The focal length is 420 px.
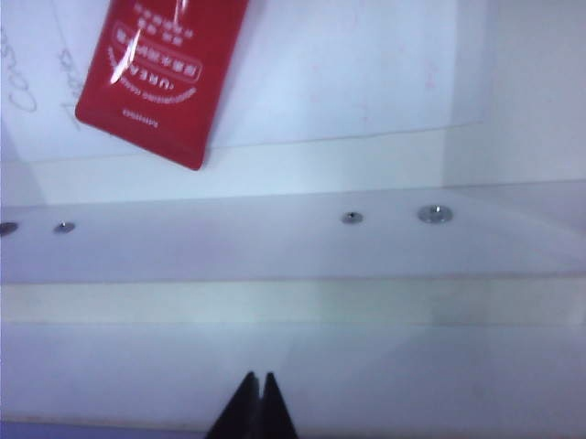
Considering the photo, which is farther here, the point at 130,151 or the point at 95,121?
the point at 130,151

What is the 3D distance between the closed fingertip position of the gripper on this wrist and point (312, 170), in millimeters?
106

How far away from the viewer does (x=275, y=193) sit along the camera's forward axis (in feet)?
0.628

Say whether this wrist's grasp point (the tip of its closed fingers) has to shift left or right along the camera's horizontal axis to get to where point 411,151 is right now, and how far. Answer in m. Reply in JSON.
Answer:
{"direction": "right", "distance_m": 0.056}

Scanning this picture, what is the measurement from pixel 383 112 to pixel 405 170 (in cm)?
2.8

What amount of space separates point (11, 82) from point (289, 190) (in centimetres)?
12.6

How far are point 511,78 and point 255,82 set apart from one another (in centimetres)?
9.6

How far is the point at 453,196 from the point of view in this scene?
17.4 centimetres

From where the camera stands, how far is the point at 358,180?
0.183m

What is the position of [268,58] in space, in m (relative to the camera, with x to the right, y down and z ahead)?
(-0.011, -0.061, 0.159)

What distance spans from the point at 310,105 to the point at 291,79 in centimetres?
1.3

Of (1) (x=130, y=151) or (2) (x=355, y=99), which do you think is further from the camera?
(1) (x=130, y=151)

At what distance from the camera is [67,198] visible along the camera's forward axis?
0.206 m

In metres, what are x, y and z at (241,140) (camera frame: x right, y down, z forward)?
(-0.025, -0.034, 0.179)

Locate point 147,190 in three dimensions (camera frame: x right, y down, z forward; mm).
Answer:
(-71, -13, 198)

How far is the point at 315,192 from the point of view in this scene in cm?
18.8

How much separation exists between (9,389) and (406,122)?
17.2 cm

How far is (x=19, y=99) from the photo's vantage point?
17.9 centimetres

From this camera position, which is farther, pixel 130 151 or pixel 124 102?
pixel 130 151

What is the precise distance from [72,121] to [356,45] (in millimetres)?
125

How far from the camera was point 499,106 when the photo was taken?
15.9 centimetres

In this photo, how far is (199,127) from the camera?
0.162 m

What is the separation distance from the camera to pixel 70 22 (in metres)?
0.160

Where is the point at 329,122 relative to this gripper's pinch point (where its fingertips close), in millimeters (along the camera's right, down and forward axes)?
(22, -77, 75)
